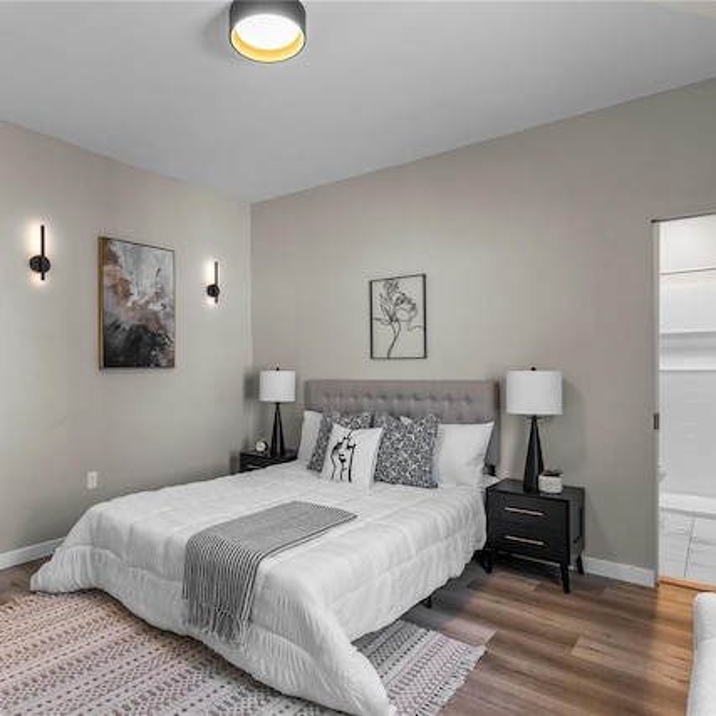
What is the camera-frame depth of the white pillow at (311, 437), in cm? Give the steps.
Opposite edges: (314, 411), (305, 465)
True size parallel to the image plane ≈ 43.4 cm
Size in the image = √((314 - 305)² + (465 - 411)²) = 55 px
Focal length ≈ 540 px
Depth = focal length × true size / size in the image = 540 × 43.4 / 55 = 426.1 cm
